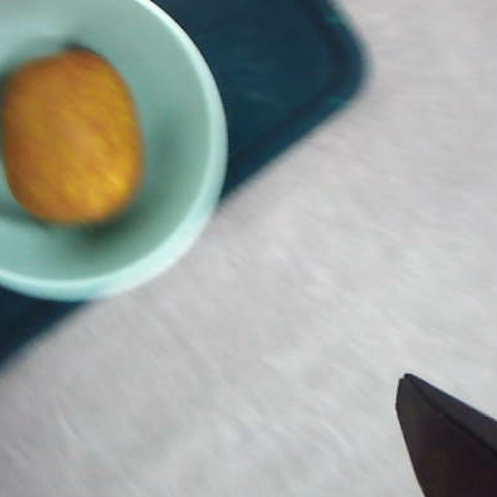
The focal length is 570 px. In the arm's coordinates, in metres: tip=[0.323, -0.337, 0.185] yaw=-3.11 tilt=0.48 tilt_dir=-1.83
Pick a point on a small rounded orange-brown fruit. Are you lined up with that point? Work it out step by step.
Small rounded orange-brown fruit: at (71, 138)
Where the gripper would land: (142, 349)
Error right in the image ≈ -0.032 m
Error up in the image ≈ 0.087 m
Image right, in the arm's axes = (cos(yaw), sin(yaw)) = (cos(-3.11), sin(-3.11)) = (-1.000, -0.032)
Image up, in the arm's axes = (-sin(yaw), cos(yaw)) = (0.032, -1.000)
Move = error right × image right + error up × image up = -0.032 × (-1.000, -0.032) + 0.087 × (0.032, -1.000) = (0.035, -0.086) m
Target = tip + move = (0.323, -0.337) + (0.035, -0.086) = (0.358, -0.423) m
Distance to move = √(0.035² + (-0.086)²) = 0.093 m
Lined up (within 0.02 m)? 0.093 ≥ 0.02, so no
